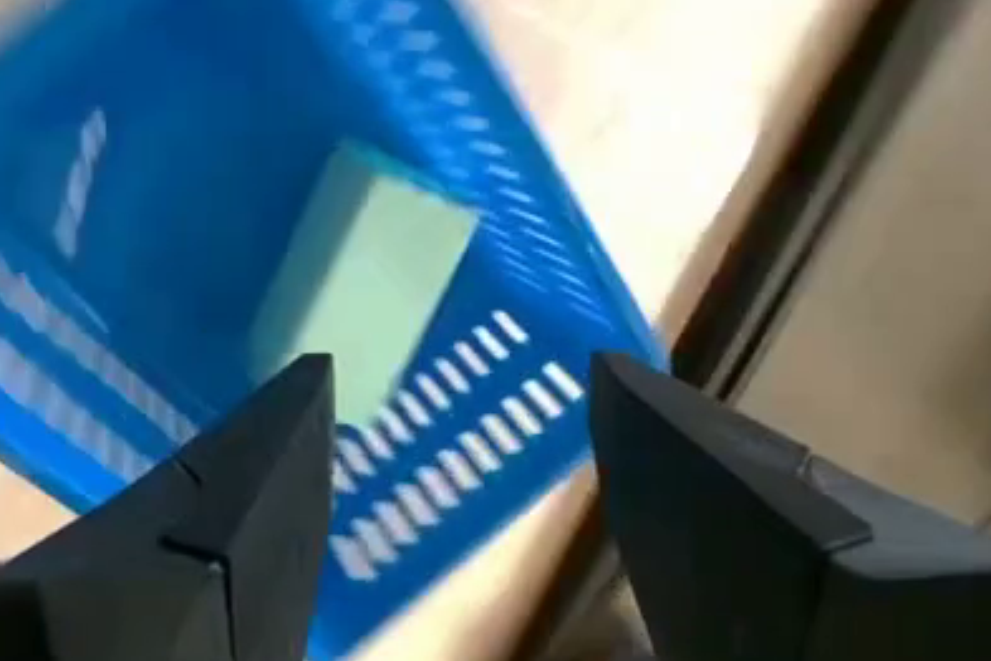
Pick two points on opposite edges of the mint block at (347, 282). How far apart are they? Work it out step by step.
Actual size ≈ 4.0 cm
Opposite edges: (288, 253), (428, 323)
Size in pixels = √((428 - 288)² + (323 - 253)²) = 157 px
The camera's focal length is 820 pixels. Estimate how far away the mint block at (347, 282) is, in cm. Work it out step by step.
Distance from the camera = focal length × actual size / size in pixels = 820 × 4.0 / 157 = 20.9 cm
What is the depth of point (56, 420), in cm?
16.3
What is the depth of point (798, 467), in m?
0.072
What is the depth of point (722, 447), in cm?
7.5
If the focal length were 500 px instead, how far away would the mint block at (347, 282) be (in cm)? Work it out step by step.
Distance from the camera = focal length × actual size / size in pixels = 500 × 4.0 / 157 = 12.7 cm
